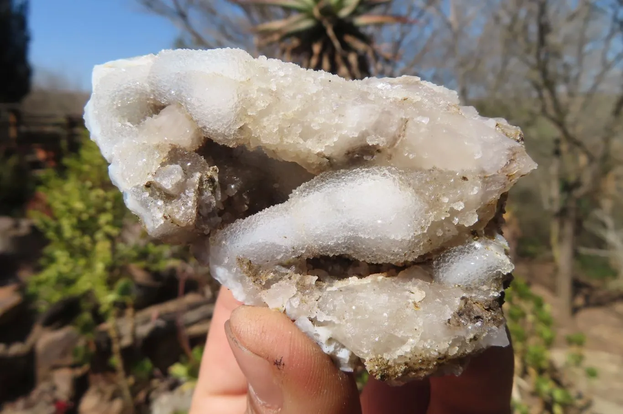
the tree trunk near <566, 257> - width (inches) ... 5.0
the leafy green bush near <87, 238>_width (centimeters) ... 50.3
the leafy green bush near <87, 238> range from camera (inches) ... 84.1
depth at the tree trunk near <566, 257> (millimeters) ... 3864
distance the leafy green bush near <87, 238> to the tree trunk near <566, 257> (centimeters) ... 324.0
